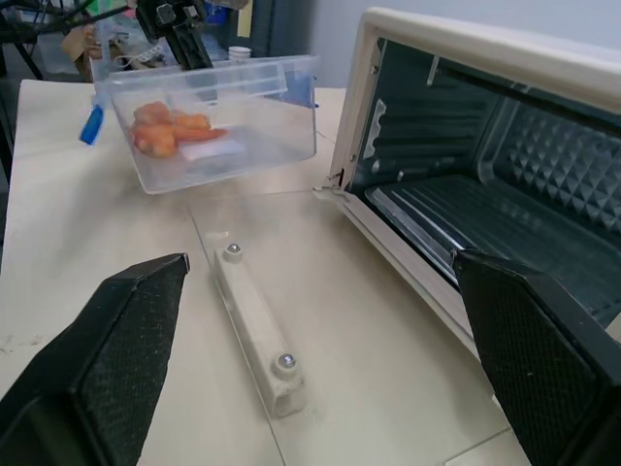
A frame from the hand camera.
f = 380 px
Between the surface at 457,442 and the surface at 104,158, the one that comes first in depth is the surface at 457,442.
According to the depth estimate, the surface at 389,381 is 244 mm from the camera.
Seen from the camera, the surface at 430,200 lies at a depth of 380 mm.
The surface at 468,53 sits 236 mm from the camera.
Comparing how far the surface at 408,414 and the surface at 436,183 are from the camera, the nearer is the surface at 408,414.
